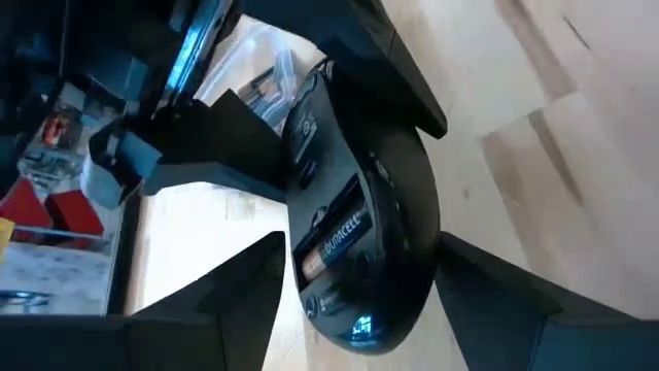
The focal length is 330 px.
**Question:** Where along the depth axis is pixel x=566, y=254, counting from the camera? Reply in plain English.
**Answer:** Pixel x=566, y=254 sits about 12 cm away.

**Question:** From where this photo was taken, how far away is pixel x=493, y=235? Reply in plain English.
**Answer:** Pixel x=493, y=235 sits about 14 cm away.

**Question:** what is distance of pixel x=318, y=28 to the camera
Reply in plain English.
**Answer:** Roughly 9 cm from the viewpoint.

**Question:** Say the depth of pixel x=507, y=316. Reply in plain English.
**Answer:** 7 cm.

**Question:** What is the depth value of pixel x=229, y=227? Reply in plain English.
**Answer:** Its depth is about 30 cm.

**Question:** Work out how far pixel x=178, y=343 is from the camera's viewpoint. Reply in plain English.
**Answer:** About 4 cm.

